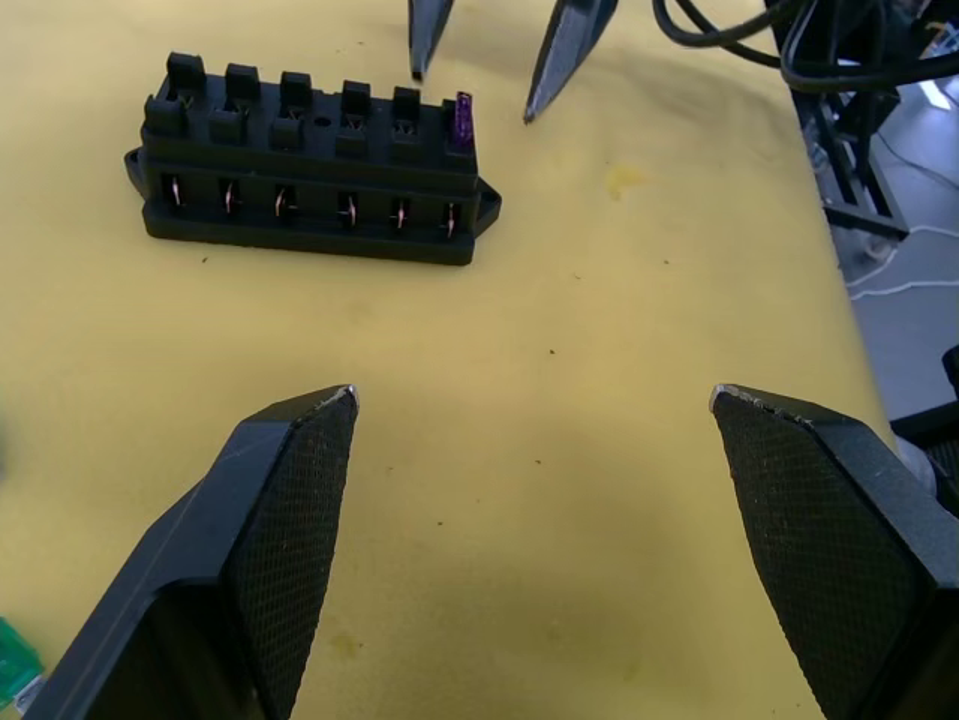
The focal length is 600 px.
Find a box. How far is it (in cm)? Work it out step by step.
Position in the image: (309, 182)
Edges: (141, 142), (478, 174)
Size in pixels = sqrt((478 - 141)^2 + (174 - 142)^2) = 339 px
Real size: about 8.5 cm
Distance from the camera = focal length * real size / size in pixels = 600 * 8.5 / 339 = 15.0 cm
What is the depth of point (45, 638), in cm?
10.1
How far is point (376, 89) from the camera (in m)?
0.20
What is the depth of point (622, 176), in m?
0.21
